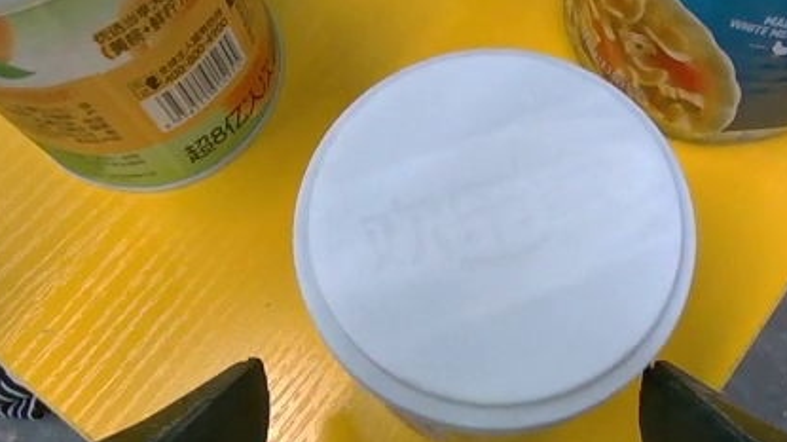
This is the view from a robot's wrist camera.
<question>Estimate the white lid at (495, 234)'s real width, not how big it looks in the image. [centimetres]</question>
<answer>6.4 cm wide.</answer>
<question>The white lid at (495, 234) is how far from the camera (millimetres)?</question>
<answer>117 mm or so.</answer>
